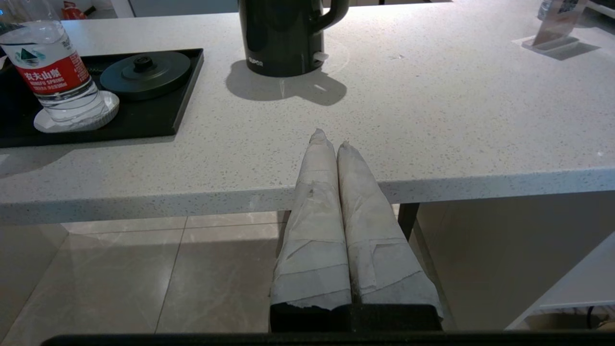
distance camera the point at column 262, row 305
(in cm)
102.1
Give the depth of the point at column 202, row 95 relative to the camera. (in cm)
43.6
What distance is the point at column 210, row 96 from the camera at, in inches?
17.0
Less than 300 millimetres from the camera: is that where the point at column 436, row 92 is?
no
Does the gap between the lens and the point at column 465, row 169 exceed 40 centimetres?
no
